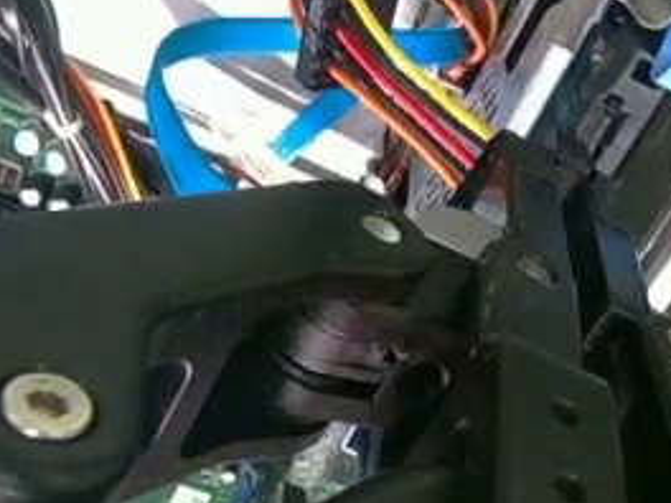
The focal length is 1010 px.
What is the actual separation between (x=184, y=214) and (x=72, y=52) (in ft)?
0.826

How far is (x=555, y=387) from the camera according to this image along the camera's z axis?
0.096 m

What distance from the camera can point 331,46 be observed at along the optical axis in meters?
0.179

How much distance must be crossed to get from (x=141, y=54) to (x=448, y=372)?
24.6 cm

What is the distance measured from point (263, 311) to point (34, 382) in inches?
1.12

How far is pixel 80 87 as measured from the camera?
269mm

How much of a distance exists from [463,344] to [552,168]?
0.175 ft

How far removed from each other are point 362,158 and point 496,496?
0.831ft

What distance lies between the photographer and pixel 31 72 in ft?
0.851

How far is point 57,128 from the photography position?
0.268 metres

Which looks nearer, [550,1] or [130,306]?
[130,306]

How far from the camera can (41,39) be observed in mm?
256

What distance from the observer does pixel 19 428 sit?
72mm

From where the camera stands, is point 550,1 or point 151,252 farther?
point 550,1

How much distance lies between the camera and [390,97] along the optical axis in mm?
178

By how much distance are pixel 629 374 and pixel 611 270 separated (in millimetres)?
22

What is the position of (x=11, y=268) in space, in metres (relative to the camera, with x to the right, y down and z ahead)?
(-0.026, 0.001, 0.085)

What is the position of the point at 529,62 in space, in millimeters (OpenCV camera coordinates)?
(36, -35, 184)

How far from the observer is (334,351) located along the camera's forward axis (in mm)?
113

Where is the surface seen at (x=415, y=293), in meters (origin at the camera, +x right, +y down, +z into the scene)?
(0.010, 0.005, 0.117)
